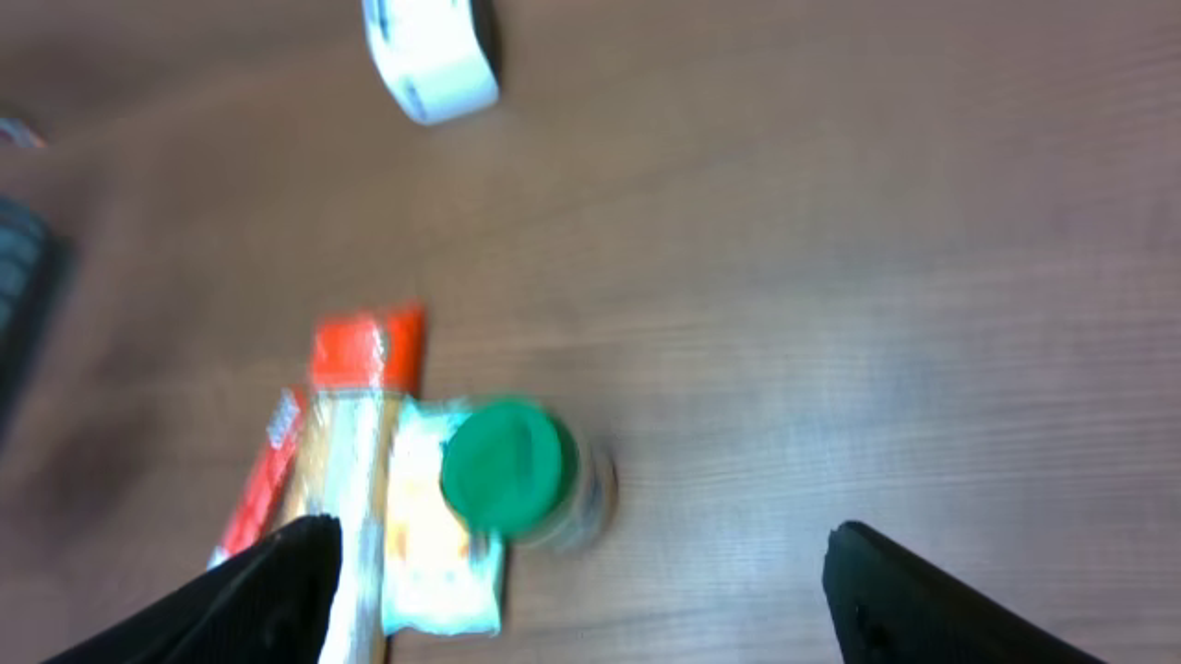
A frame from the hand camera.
the jar near (530, 489) physical width (cm)	5.9
range to the jar near (530, 489) (cm)	26.9
